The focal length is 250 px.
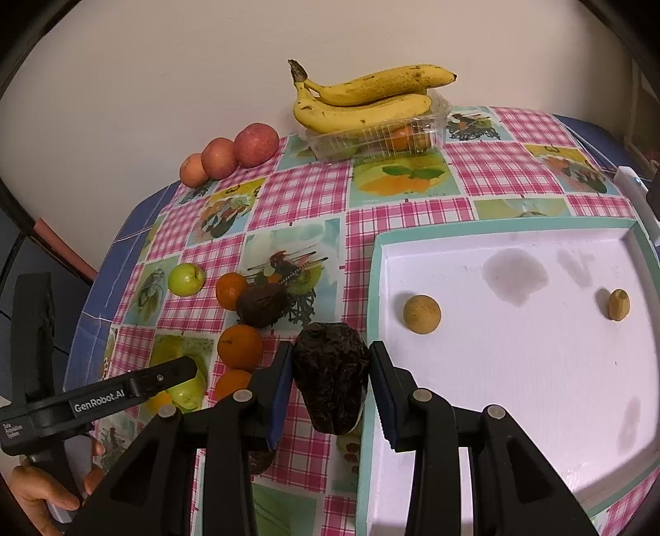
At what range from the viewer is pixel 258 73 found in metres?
0.309

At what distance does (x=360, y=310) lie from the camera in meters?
0.195

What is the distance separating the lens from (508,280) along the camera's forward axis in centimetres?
15.9

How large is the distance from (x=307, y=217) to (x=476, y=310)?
18.7 cm

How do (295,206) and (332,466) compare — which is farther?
(295,206)

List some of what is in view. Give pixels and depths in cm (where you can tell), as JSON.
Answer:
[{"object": "white tray", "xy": [537, 371], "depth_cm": 12.1}, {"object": "clear plastic box", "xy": [379, 135]}]

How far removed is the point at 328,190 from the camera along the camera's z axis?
272 millimetres

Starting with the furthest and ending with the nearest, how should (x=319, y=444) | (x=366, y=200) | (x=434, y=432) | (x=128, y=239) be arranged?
1. (x=128, y=239)
2. (x=366, y=200)
3. (x=319, y=444)
4. (x=434, y=432)

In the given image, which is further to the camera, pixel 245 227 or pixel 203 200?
pixel 203 200

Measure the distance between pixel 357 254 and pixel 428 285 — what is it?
0.230ft

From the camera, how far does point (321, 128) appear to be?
0.250 metres

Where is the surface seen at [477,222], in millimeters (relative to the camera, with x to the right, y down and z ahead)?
(112, -45, 162)

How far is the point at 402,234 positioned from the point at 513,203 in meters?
0.125

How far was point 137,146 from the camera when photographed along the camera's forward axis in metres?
0.427

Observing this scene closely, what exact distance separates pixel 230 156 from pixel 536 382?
496mm

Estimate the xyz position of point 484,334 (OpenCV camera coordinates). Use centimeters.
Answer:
(10.8, 3.5, 14.9)

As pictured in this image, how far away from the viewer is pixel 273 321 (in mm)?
215

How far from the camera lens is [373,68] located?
0.286m
